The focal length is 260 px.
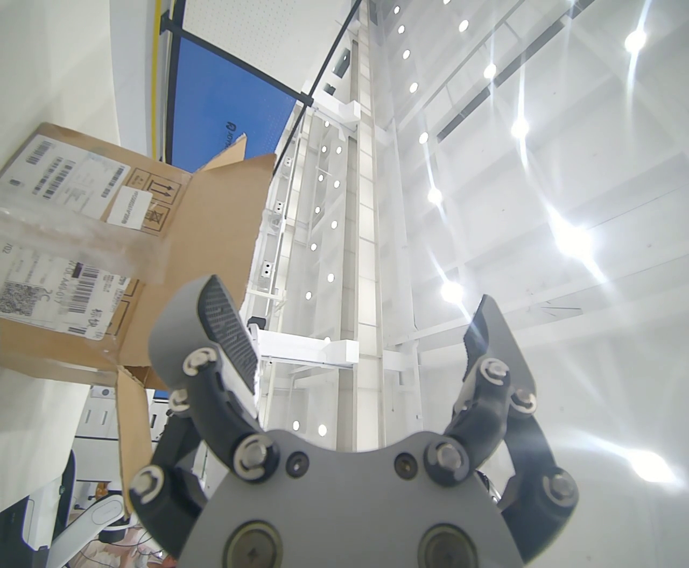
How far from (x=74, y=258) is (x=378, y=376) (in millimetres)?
5110

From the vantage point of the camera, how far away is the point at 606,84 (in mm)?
2739

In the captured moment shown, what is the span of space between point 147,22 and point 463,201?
4316 mm

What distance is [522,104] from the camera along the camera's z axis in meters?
3.628

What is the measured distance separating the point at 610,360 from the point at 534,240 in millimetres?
1719

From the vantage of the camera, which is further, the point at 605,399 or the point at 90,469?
the point at 605,399

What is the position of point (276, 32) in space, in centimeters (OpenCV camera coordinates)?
(-52.5, -174.7, 166.8)

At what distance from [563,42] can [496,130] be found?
1.426 meters

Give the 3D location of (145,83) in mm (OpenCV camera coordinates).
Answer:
(-1502, -1464, 1725)

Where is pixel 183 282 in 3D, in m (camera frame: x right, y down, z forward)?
(-0.155, -0.002, 0.232)

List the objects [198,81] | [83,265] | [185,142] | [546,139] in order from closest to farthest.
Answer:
[83,265] < [198,81] < [185,142] < [546,139]

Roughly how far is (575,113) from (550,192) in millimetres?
1066

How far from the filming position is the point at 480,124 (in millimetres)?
4131

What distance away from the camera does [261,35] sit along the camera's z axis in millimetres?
1683

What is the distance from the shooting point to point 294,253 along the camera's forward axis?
688.6 cm

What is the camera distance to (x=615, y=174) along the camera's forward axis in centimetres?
278.0

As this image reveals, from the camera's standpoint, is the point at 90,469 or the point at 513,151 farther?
the point at 513,151

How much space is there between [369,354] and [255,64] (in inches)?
174.29

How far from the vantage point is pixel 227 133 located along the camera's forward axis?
2.413 meters

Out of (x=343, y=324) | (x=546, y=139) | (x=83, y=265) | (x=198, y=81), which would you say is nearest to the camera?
(x=83, y=265)

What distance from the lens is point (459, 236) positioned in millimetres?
4170

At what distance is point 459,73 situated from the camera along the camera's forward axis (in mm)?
4514
